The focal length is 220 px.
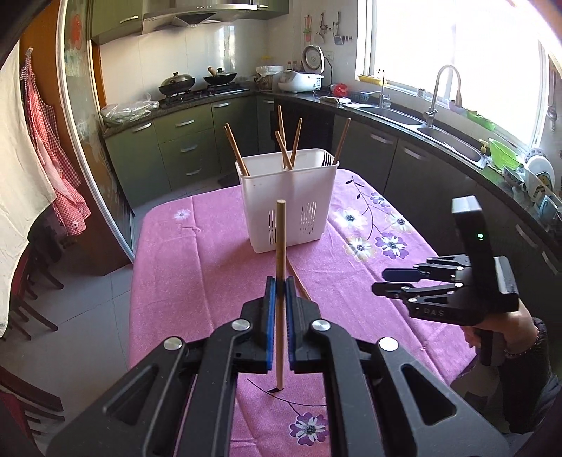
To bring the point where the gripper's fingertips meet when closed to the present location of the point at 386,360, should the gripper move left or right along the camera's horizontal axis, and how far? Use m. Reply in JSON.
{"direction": "right", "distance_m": 0.037}

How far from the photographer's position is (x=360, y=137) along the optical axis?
95.5cm

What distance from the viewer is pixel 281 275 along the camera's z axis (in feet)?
0.394

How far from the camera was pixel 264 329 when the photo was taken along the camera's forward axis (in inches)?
3.13

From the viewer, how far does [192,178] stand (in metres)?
1.734

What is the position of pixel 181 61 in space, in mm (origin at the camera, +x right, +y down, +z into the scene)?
(-901, -1565, 1390)

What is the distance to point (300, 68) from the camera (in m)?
1.515

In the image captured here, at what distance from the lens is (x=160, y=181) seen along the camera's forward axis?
1564 millimetres

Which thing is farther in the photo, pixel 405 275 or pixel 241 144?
pixel 241 144

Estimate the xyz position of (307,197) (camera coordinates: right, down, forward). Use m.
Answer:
(0.042, -0.049, 0.316)

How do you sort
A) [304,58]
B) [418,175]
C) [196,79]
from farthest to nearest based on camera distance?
[196,79]
[304,58]
[418,175]

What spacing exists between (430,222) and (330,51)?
1.558 meters

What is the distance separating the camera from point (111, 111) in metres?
1.023

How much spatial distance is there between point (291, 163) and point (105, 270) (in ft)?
4.953

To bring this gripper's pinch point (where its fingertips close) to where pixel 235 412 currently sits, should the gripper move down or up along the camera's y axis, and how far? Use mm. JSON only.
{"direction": "down", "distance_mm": 187}

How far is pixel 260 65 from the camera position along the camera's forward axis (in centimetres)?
183.8

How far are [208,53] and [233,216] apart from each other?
205.5cm

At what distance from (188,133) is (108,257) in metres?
1.078

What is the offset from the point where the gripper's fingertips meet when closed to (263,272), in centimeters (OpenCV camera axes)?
(-2.4, 3.4, 21.8)

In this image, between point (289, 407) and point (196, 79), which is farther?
point (196, 79)

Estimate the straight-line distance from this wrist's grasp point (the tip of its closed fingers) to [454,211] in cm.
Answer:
16.0

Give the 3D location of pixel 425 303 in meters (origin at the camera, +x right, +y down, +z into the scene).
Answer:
(0.137, 0.068, 0.160)

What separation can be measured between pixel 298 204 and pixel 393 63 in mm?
1634

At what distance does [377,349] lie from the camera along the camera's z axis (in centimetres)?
6.5

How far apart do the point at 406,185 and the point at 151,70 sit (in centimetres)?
216.2

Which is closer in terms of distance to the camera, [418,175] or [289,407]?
[289,407]

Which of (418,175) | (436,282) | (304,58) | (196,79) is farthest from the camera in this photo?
(196,79)
